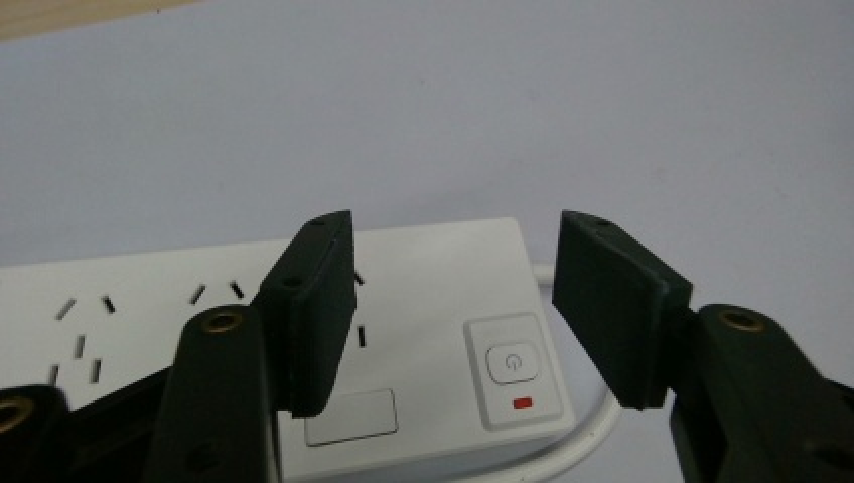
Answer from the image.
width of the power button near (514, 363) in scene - 1.7 cm
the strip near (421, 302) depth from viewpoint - 16.2 cm
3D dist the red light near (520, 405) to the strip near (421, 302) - 4.9 cm
